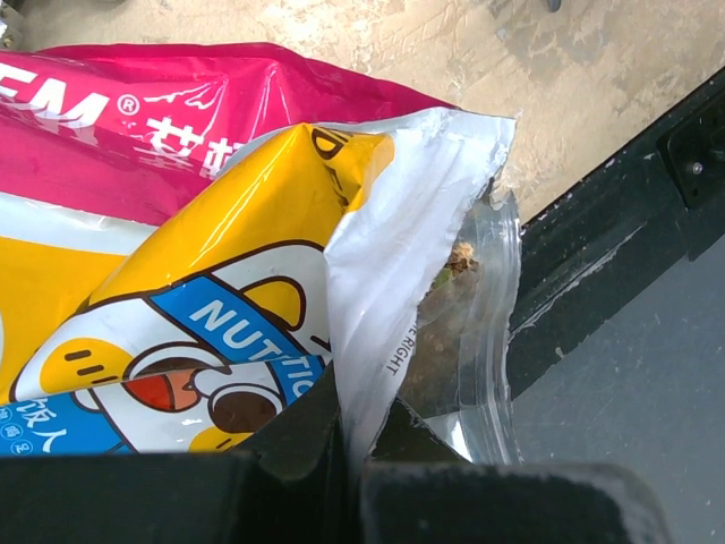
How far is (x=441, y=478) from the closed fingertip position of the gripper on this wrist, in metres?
0.116

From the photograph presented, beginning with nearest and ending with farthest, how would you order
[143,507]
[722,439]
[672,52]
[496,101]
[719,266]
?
[143,507]
[496,101]
[672,52]
[719,266]
[722,439]

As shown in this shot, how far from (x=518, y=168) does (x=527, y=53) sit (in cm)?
7.7

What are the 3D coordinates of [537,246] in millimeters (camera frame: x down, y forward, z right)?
(-19, 360, 132)

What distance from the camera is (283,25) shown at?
0.932ft

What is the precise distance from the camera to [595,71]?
0.347 meters

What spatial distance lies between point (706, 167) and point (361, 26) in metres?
0.301

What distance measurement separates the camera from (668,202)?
384mm

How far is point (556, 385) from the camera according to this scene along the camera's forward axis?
0.388m

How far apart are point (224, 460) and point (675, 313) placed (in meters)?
0.472

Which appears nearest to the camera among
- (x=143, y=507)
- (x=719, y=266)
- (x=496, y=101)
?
(x=143, y=507)

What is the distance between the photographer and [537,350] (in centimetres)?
37.5

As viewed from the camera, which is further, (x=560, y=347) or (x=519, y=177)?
(x=560, y=347)

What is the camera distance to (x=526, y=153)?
1.133 ft

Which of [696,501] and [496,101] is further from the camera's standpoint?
[696,501]

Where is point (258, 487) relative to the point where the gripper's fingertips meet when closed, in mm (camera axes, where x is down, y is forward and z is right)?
(-8, -109, -8)

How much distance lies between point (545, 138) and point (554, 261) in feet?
0.301

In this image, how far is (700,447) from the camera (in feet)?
1.488

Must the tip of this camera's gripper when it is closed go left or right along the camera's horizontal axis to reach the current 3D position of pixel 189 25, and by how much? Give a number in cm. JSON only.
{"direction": "left", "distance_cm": 9.4}

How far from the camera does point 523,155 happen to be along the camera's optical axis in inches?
13.58

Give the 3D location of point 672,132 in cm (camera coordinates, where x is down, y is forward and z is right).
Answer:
(-10.9, 36.6, 24.2)

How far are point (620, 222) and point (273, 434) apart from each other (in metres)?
0.373

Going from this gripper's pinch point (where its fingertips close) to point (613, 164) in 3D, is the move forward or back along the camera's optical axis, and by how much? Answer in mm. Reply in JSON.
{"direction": "forward", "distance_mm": 217}

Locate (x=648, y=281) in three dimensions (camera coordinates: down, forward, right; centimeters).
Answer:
(0.8, 39.4, 24.0)

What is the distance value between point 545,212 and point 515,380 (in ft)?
0.431

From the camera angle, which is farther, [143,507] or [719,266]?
[719,266]

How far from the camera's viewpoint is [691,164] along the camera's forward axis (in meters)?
0.376
